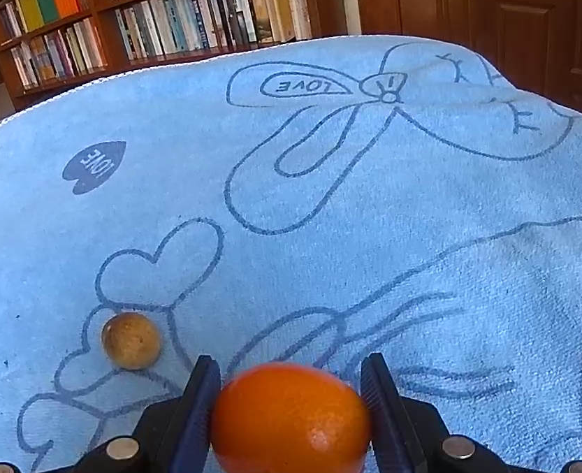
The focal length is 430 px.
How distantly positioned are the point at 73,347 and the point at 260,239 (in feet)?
0.375

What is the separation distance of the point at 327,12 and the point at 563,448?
4.081ft

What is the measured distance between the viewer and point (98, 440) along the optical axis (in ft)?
0.501

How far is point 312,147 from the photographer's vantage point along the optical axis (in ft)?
0.949

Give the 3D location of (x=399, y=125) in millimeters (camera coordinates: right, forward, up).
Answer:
(77, 292, 79)

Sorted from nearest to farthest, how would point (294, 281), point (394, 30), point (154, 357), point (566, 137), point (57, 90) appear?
point (154, 357) → point (294, 281) → point (566, 137) → point (394, 30) → point (57, 90)

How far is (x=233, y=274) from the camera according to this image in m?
0.214

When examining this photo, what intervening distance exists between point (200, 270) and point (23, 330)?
0.112 meters

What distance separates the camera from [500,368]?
149 mm

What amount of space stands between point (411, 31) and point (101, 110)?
109.4cm

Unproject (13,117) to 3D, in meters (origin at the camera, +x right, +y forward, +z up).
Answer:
(-0.342, 0.439, 0.151)

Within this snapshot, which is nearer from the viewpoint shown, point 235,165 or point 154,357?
point 154,357

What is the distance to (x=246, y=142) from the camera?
1.029ft

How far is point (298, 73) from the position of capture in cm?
39.5

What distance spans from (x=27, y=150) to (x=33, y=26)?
168.9 cm

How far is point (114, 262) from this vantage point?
0.236 metres

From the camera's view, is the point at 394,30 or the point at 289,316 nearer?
the point at 289,316

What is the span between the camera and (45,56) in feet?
5.224

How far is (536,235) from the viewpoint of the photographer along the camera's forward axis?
0.193m

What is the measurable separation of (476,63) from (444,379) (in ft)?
1.043

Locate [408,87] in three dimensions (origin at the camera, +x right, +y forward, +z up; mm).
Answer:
(97, 333, 124)

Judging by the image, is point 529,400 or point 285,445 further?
point 529,400

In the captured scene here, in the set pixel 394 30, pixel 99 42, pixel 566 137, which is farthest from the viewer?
pixel 99 42
